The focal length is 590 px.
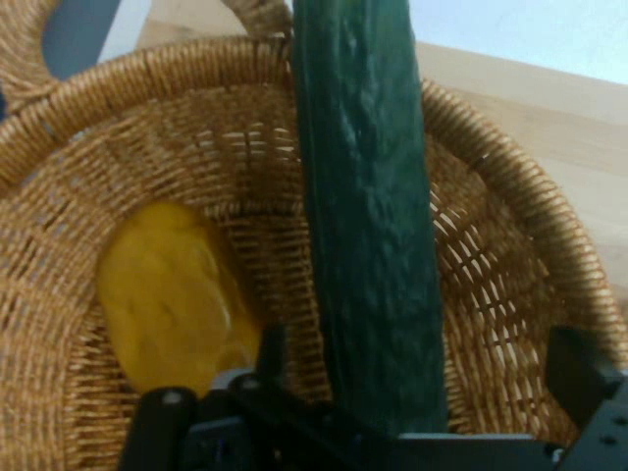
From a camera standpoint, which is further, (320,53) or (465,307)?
(465,307)

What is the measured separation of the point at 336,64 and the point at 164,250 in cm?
10.7

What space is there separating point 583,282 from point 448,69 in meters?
0.140

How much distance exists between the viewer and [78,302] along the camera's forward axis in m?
0.278

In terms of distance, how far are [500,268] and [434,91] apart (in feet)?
0.233

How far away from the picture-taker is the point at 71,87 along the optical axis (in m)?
0.222

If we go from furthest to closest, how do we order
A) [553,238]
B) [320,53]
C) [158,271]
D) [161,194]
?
[161,194] > [158,271] > [553,238] > [320,53]

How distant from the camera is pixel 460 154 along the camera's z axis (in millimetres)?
205

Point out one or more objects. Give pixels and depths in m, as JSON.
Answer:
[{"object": "cucumber", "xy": [368, 226], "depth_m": 0.164}, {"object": "basket", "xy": [510, 245], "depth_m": 0.213}, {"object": "yellow vegetable", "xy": [172, 304], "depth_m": 0.224}]

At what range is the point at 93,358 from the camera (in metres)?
0.276

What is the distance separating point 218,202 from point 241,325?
2.91 inches

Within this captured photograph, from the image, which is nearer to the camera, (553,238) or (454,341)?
(553,238)

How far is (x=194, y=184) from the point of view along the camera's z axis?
0.270 metres

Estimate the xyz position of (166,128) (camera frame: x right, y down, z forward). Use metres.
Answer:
(-0.062, -0.045, 0.249)

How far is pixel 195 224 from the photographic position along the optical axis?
234 millimetres

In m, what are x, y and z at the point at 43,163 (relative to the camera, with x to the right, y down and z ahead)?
(-0.109, -0.029, 0.240)

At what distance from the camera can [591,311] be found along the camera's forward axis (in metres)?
0.182

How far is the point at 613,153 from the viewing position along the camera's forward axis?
0.879 ft
